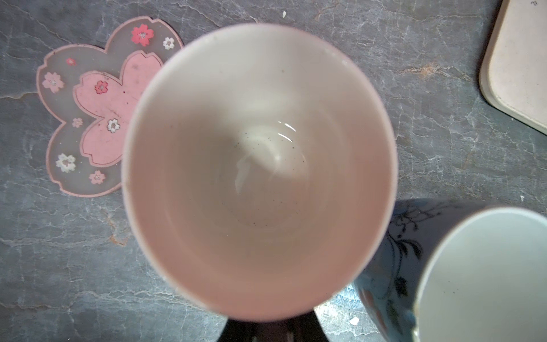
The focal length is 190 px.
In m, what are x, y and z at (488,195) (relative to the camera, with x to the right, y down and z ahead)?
(0.228, 0.025, 0.202)

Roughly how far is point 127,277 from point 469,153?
0.348 meters

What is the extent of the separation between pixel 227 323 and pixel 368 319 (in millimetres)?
183

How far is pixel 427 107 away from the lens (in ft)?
0.651

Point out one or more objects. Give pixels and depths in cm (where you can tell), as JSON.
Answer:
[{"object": "blue cup", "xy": [473, 275], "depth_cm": 11.6}, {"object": "pink flower coaster", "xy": [97, 113], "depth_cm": 16.4}, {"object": "lavender cup", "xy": [260, 165]}]

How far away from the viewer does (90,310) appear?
160mm

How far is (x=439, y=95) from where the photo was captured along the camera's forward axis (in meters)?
0.200

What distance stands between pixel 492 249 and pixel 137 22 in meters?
0.296

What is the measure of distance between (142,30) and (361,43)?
0.206 metres

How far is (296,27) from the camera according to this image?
0.187 m

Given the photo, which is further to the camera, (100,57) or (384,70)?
(384,70)

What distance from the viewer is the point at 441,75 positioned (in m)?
0.201

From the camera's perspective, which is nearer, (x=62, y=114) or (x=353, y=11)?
(x=62, y=114)

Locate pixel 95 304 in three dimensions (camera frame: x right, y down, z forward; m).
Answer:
(-0.147, 0.105, 0.161)

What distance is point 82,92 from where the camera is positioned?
0.534 ft

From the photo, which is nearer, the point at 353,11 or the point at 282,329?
the point at 282,329

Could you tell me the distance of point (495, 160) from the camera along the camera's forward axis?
20.4 centimetres

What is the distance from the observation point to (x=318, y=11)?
190 mm
